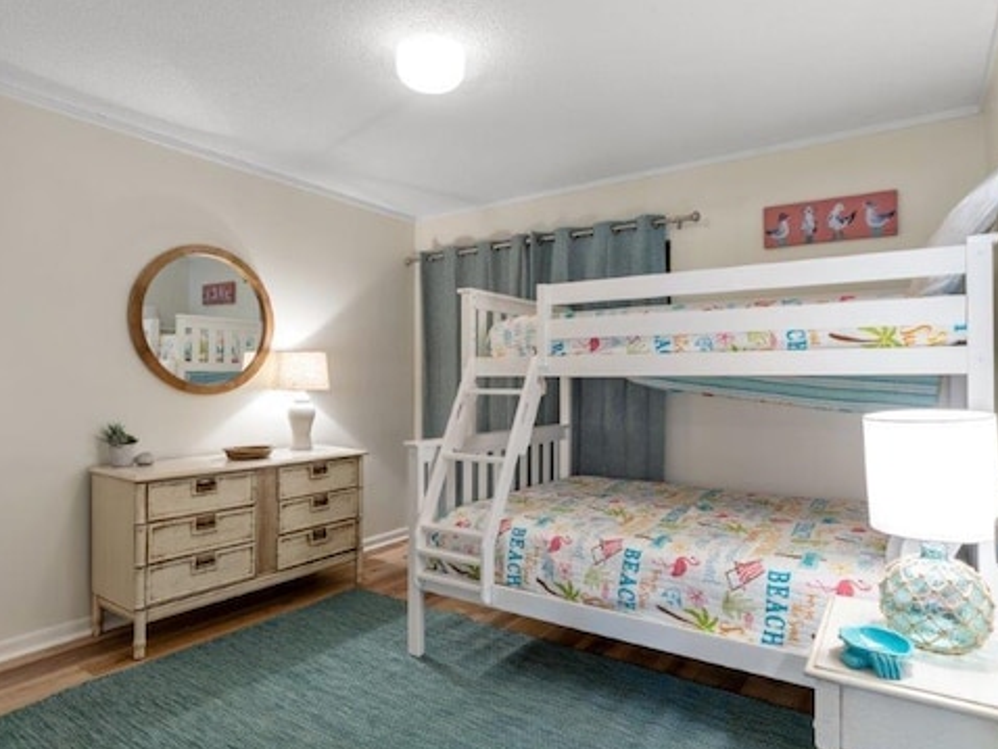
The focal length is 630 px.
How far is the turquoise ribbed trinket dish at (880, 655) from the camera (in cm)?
128.1
